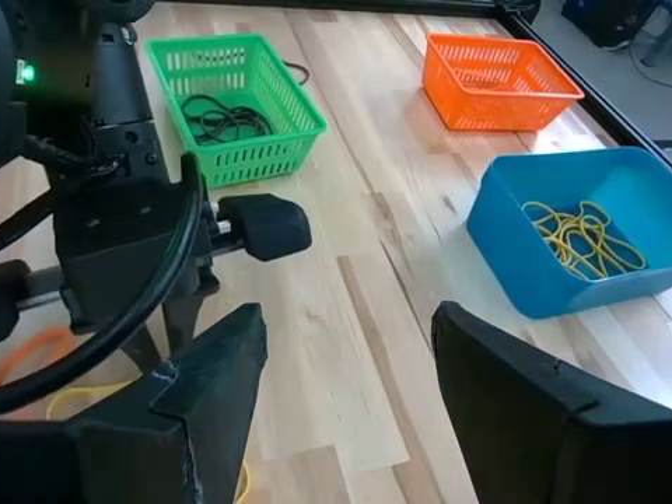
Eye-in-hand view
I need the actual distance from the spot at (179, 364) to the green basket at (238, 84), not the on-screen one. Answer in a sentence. The green basket at (238, 84) lies at a distance from the spot at (179, 364) of about 43.4 cm.
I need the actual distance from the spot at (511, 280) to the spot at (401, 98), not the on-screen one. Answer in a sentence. The spot at (401, 98) lies at a distance from the spot at (511, 280) of about 26.0 cm.
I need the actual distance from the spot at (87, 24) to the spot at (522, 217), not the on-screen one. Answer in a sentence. The spot at (522, 217) lies at a distance from the spot at (87, 24) of about 29.7 cm.
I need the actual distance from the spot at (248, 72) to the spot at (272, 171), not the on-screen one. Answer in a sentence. The spot at (272, 171) lies at a distance from the spot at (248, 72) of about 13.1 cm.
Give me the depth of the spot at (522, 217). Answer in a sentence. The camera is separated from the spot at (522, 217) by 34.2 cm.
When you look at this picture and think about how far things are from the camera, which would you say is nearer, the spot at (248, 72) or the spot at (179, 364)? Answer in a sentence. Checking the spot at (248, 72) against the spot at (179, 364), the one with less depth is the spot at (179, 364).
